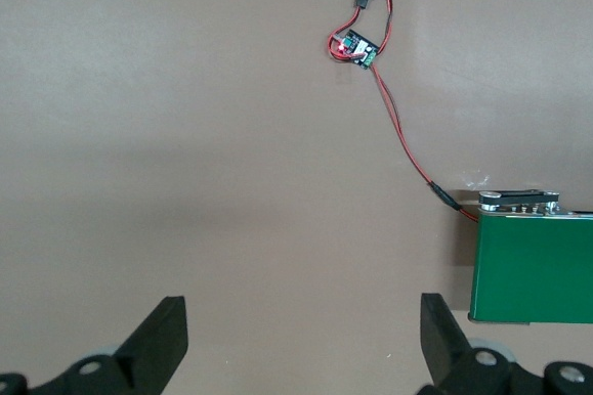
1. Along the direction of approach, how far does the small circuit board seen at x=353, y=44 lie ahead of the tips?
39.5 cm forward.
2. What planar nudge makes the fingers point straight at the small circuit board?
4.1 cm to the right and 17.8 cm up should do it.
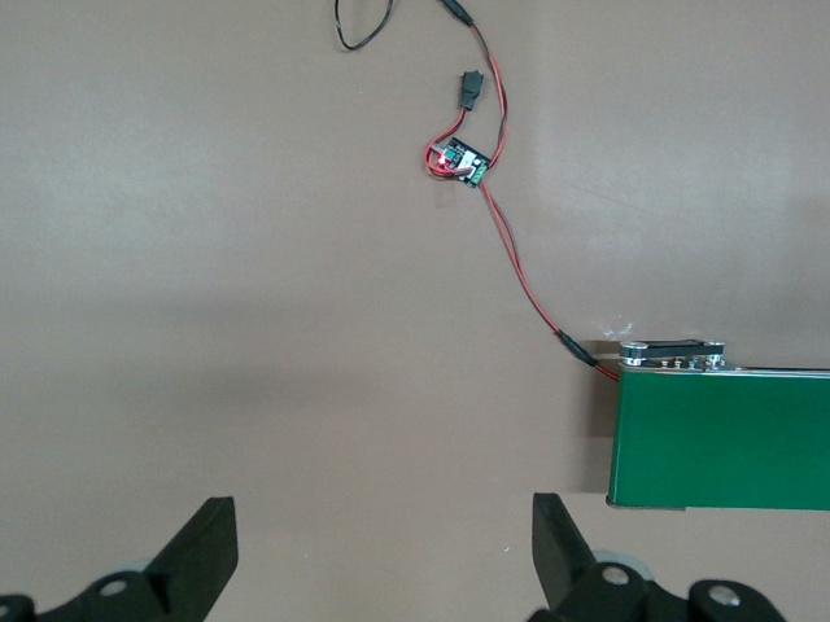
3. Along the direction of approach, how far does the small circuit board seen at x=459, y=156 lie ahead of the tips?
39.5 cm forward.
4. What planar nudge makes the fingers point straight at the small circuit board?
5.3 cm to the right and 20.1 cm up should do it.
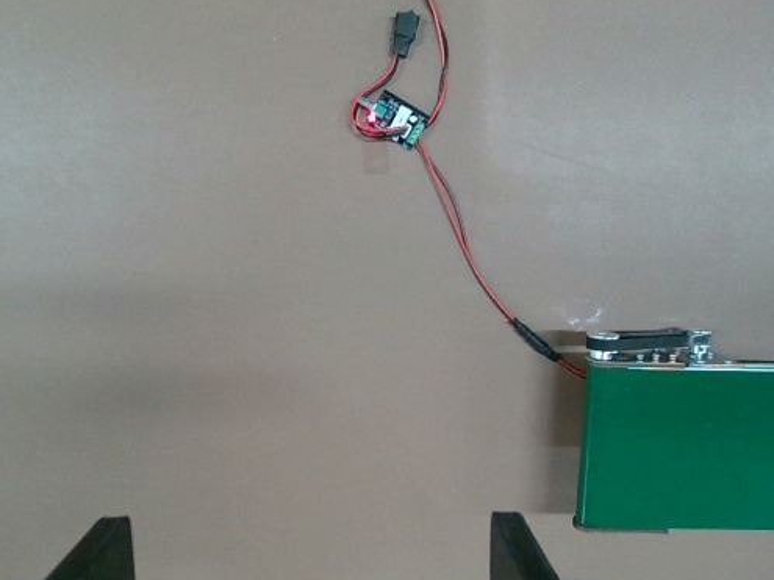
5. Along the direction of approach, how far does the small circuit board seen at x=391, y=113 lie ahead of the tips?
40.2 cm forward.
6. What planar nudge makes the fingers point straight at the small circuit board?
4.4 cm to the right and 19.6 cm up should do it.
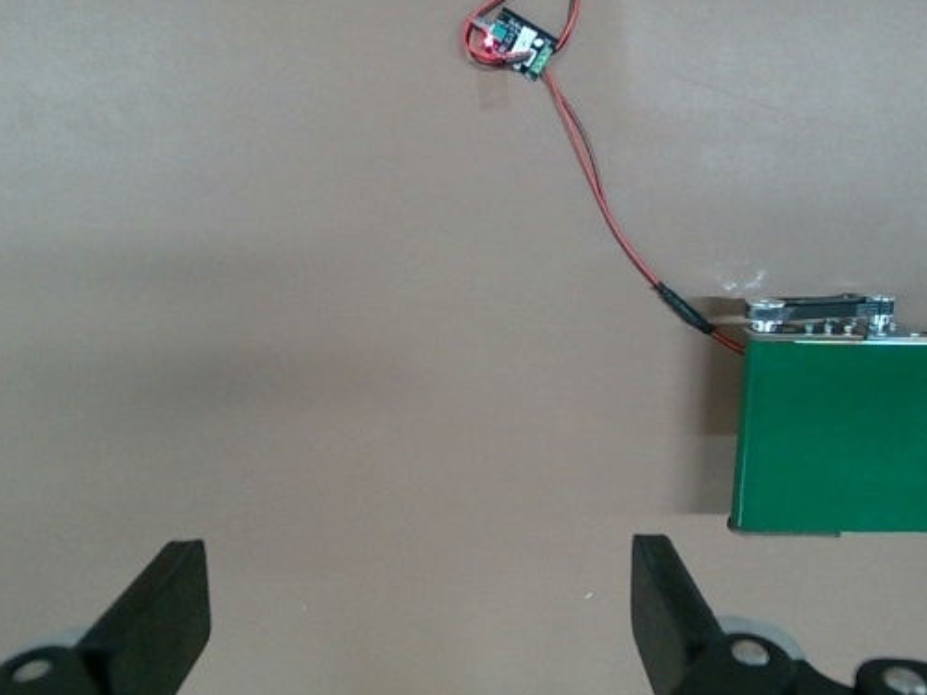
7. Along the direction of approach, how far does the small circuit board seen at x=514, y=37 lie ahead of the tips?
39.3 cm forward.
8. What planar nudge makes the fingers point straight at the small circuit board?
4.3 cm to the right and 21.2 cm up should do it.
